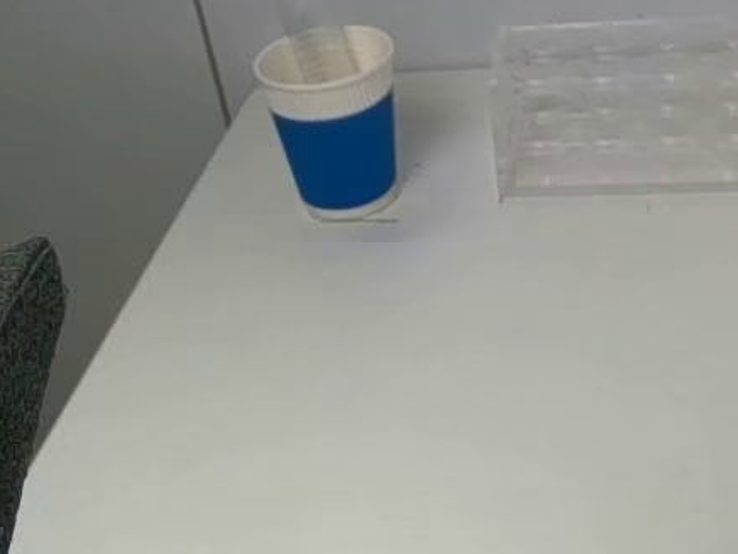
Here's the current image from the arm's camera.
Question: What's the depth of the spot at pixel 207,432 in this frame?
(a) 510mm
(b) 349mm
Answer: a

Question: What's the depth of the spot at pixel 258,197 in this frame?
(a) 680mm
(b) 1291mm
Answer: a

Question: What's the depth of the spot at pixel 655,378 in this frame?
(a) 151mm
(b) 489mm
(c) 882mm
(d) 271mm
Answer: b

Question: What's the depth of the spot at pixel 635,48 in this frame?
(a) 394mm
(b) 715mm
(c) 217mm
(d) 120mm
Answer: b

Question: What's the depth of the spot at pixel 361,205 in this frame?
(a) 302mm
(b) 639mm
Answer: b

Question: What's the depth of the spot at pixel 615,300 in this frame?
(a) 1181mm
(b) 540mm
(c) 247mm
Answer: b

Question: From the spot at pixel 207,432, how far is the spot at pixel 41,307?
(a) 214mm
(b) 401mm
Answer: b

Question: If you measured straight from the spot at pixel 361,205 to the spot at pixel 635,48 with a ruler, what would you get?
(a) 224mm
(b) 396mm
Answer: a

